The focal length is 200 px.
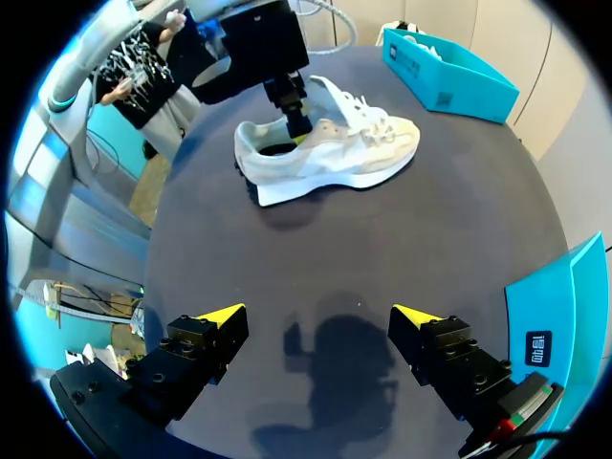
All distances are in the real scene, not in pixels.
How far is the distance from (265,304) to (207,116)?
553 mm

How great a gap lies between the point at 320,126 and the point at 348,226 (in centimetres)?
13.7

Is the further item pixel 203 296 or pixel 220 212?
pixel 220 212

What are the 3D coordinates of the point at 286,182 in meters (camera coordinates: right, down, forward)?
(-0.046, -0.073, 0.268)

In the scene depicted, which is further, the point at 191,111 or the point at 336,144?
the point at 191,111

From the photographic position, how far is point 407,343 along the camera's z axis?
90 mm

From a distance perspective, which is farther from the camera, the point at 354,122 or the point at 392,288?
the point at 392,288

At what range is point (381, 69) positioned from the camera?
456mm

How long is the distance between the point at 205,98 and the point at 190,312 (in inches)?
11.51

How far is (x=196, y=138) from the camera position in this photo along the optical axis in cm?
41.2

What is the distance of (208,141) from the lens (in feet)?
1.297

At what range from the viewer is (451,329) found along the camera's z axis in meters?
0.068

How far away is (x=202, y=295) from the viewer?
26.0cm

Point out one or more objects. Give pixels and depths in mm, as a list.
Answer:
- shoe (354,154): 242 mm

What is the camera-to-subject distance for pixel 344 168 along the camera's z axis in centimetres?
25.2

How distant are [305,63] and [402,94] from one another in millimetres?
398

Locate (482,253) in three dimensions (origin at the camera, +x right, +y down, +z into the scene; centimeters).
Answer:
(25.1, 2.9, 23.5)

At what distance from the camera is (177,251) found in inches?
11.59
